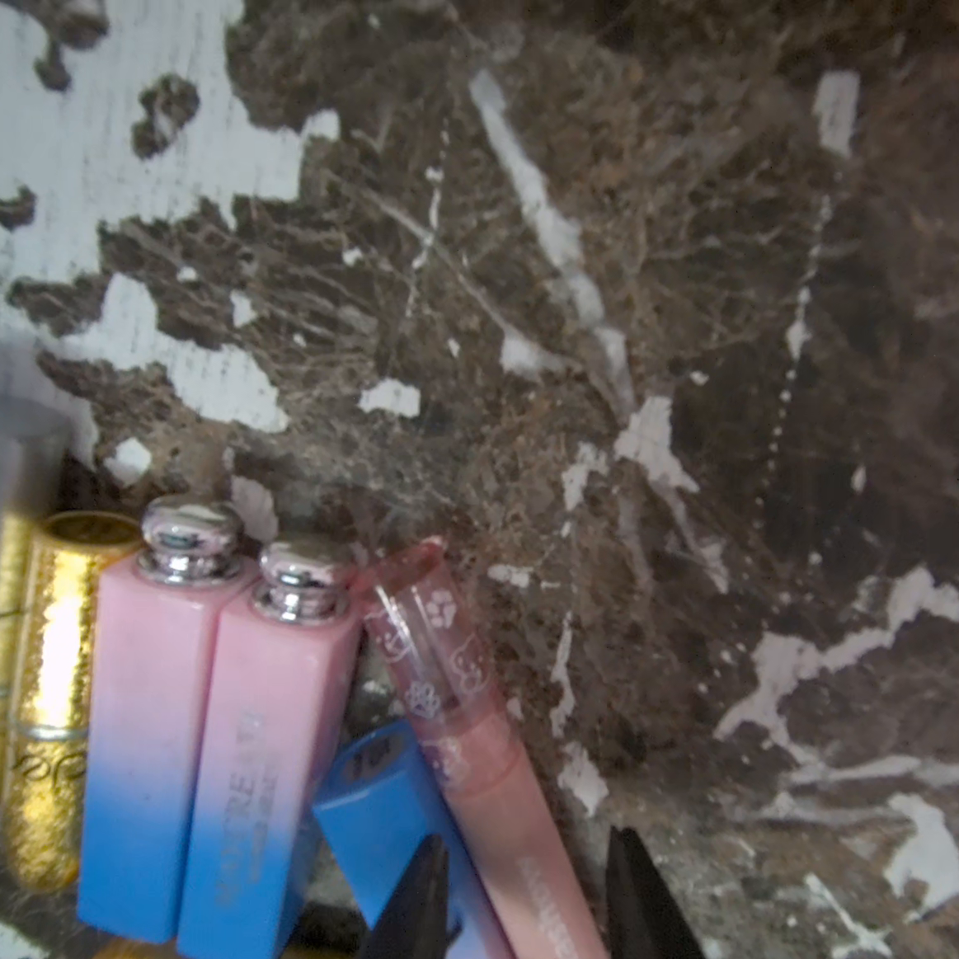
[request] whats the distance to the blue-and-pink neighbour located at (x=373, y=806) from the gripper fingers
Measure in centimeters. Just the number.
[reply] 2.8
